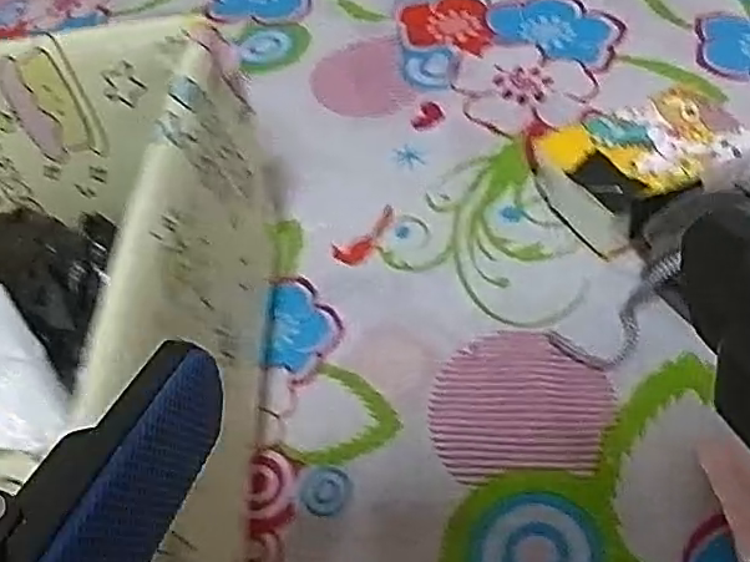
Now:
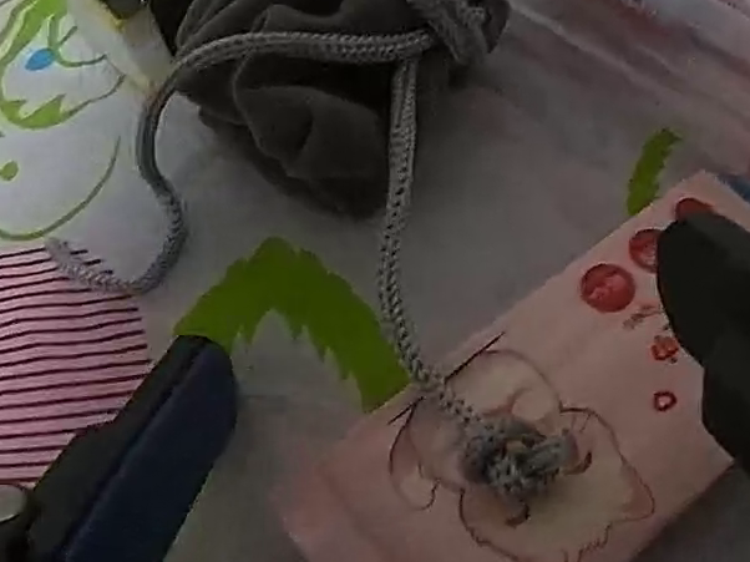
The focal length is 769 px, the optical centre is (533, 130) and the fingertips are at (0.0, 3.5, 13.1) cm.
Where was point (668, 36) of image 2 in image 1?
out of view
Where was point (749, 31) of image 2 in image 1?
out of view
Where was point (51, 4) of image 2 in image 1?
[510, 175]
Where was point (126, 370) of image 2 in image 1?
[602, 410]
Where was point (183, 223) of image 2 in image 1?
[635, 336]
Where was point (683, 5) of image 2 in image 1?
out of view
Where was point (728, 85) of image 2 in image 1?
out of view
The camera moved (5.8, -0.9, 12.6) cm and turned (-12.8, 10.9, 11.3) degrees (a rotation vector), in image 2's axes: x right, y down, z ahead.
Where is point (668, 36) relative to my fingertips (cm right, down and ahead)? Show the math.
Same point in image 1: out of view, so can't triangulate
Depth ≈ 14.3 cm
Right of the camera = (x - centre x) × depth / focal length = (668 - 533) × 14.3 / 769 = 2.5 cm
Down from the camera = (y - centre y) × depth / focal length = (36 - 130) × 14.3 / 769 = -1.7 cm
Offset = (right, down, depth) - fingertips = (2.5, -1.7, 14.3) - (0.0, 3.5, 13.1) = (2.5, -5.2, 1.2) cm
Between the fingers? no
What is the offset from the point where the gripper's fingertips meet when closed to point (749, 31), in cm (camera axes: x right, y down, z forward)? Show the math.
Same point in image 1: out of view, so can't triangulate
Depth ≈ 14.0 cm
Right of the camera ≈ 4.1 cm
Down from the camera ≈ -1.9 cm
Offset = (right, down, depth) - fingertips = (4.1, -1.9, 14.0) - (0.0, 3.5, 13.1) = (4.1, -5.4, 0.9) cm
Between the fingers? no
